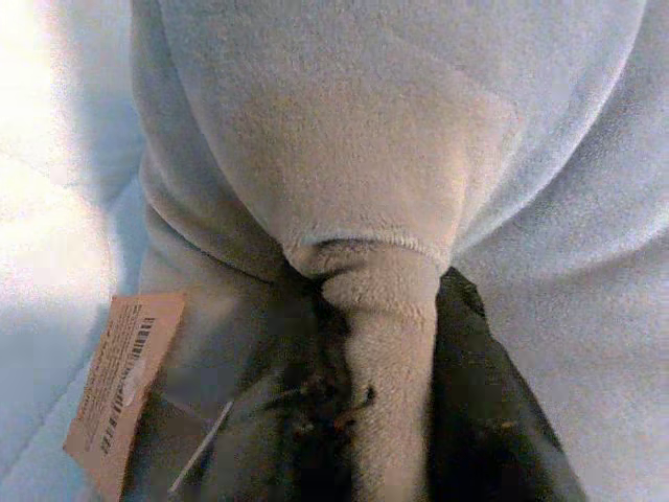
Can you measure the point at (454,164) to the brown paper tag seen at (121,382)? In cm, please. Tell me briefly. My estimate is 8.6 centimeters.
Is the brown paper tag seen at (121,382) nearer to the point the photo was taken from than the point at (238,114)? Nope
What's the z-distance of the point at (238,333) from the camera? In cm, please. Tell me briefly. Roughly 8.3 centimeters.
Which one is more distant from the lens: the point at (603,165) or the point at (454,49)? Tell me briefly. The farther one is the point at (603,165).
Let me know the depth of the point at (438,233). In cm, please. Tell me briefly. About 6.7 centimeters.
